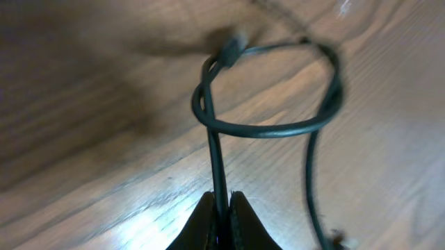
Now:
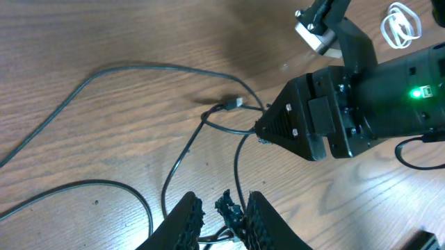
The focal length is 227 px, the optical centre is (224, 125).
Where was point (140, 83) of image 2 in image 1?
[43, 101]
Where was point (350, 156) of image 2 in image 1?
moved
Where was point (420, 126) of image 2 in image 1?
moved
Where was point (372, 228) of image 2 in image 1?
out of view
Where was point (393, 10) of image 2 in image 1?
out of view
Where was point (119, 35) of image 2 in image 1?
out of view
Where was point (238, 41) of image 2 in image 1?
out of view
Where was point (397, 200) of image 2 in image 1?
out of view
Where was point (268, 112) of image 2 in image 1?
moved
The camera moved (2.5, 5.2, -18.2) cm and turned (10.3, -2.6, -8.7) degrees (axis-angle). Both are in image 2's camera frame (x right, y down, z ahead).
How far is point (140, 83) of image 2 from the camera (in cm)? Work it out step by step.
Match in image 1: (43, 101)
Lens distortion: small
Corrected for the turn = (43, 101) rotated by (-10.3, 2.6, 8.7) degrees = (64, 117)
Shift in x = 64 - 140 = -76 px
Pixels from centre = 64 - 224 = -160 px
Depth = (focal length * move right - pixels from centre * move ahead) / shift = (227 * 2.5 - (-160) * (-18.2)) / (-76) = (567.5 - 2912) / (-76) = -2344.5 / (-76) = 30.8 cm
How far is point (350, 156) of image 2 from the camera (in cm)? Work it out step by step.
Match in image 1: it moved, so can't triangulate
Estimated depth ~ 14.9 cm
